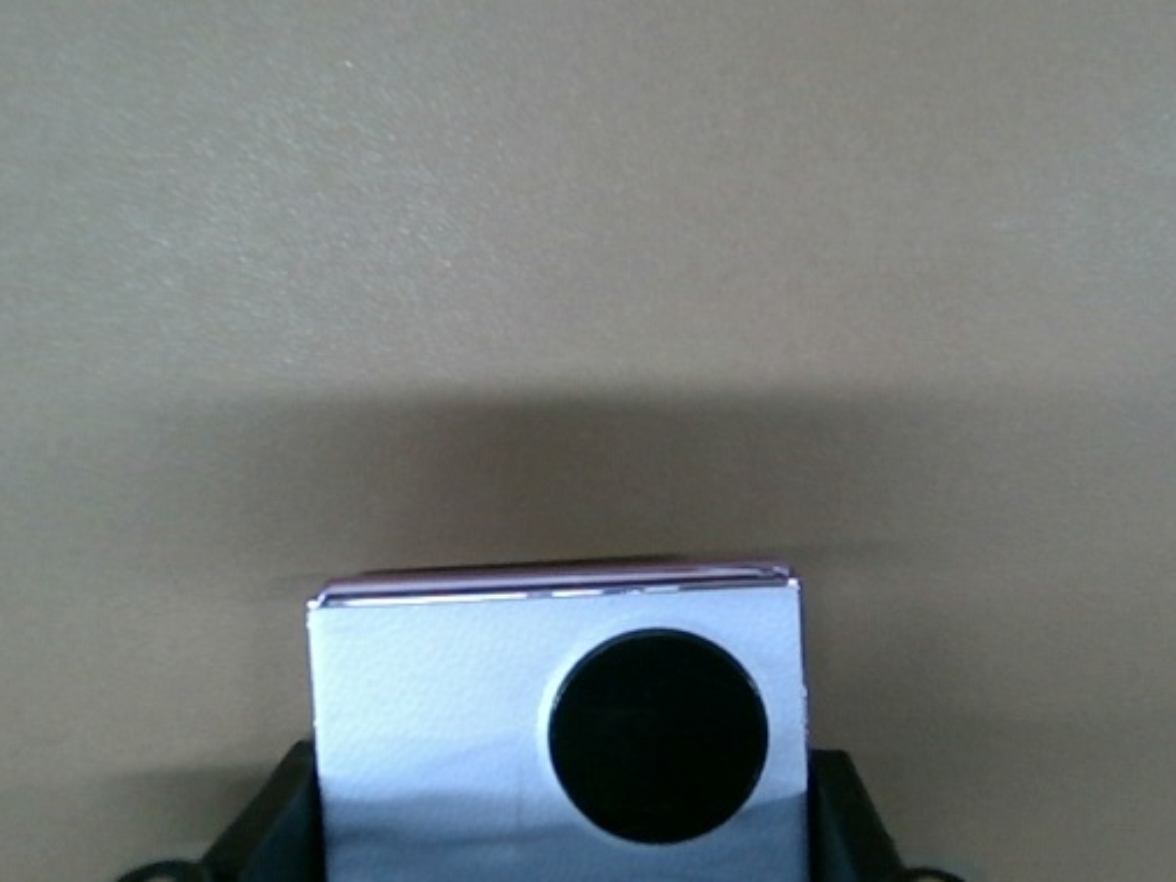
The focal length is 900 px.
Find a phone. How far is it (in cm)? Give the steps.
Position in the image: (562, 750)
Endpoints: (321, 784), (805, 769)
Apparent size = sqrt((805 - 321)^2 + (784 - 769)^2) = 484 px
True size ≈ 7.1 cm
Distance from the camera = focal length * true size / apparent size = 900 * 7.1 / 484 = 13.2 cm
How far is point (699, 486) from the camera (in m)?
0.156
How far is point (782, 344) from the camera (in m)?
0.155
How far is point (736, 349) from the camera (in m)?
0.154
